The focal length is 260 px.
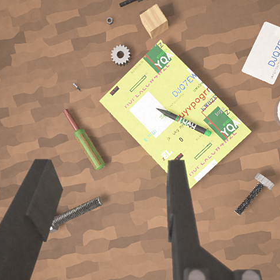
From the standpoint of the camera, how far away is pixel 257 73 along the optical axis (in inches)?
15.51

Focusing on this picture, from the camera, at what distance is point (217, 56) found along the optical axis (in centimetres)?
40.5

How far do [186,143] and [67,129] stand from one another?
0.204 meters

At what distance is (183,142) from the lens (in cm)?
39.1

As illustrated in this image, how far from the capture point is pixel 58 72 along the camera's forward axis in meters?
0.448

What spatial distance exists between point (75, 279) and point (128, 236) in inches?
4.58

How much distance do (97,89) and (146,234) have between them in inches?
10.00

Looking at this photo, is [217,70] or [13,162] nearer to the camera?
[217,70]

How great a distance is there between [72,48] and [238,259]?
1.455 feet

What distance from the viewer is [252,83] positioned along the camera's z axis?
39.6 cm

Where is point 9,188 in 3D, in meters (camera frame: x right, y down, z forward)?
(-0.228, 0.085, 0.462)

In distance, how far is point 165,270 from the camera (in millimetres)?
417

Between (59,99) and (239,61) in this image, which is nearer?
(239,61)

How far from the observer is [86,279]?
439 millimetres

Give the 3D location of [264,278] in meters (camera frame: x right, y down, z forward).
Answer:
(0.195, 0.218, 0.392)

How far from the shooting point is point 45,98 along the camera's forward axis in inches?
17.79
